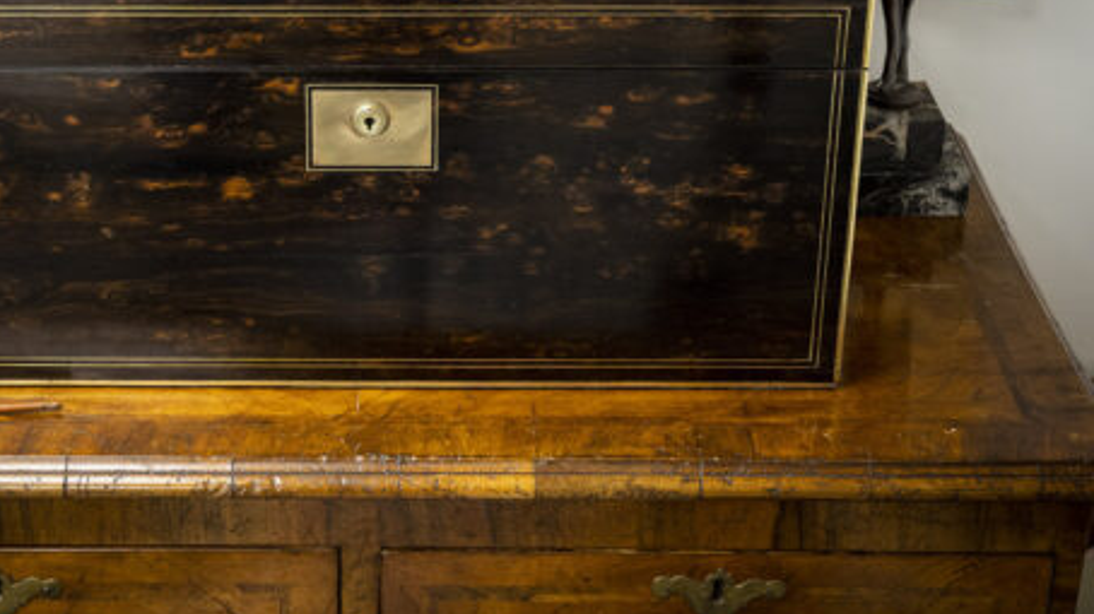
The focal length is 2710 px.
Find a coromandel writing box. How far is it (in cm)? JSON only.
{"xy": [372, 107], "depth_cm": 123.6}
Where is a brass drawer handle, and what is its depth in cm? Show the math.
Pixel: (716, 593)
Endpoints: (654, 593), (784, 593)
Size in pixels = 784 - 654 = 130 px
True size ≈ 6.0 cm
Depth = focal length * true size / size in pixels = 2710 * 6.0 / 130 = 125.1 cm
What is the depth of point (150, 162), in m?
1.252
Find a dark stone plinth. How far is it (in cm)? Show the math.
Pixel: (912, 162)
Endpoints: (919, 83), (924, 215)
Size in pixels = sqrt((924 - 919)^2 + (215 - 83)^2) = 132 px
True size ≈ 7.1 cm
Depth = focal length * true size / size in pixels = 2710 * 7.1 / 132 = 145.8 cm
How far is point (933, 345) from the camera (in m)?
1.332
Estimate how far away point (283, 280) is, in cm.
127.6
